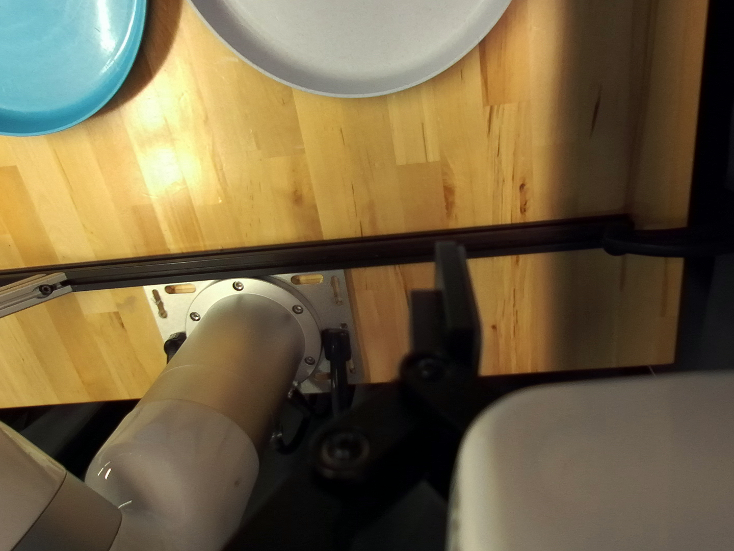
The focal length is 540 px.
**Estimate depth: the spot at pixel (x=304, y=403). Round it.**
21 inches

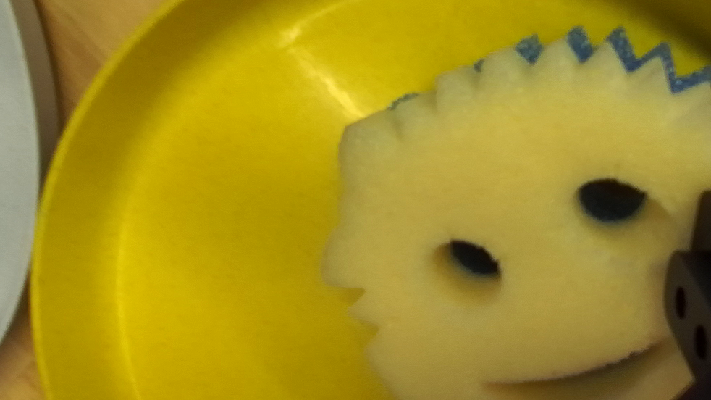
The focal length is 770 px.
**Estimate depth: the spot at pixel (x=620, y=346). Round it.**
6 inches

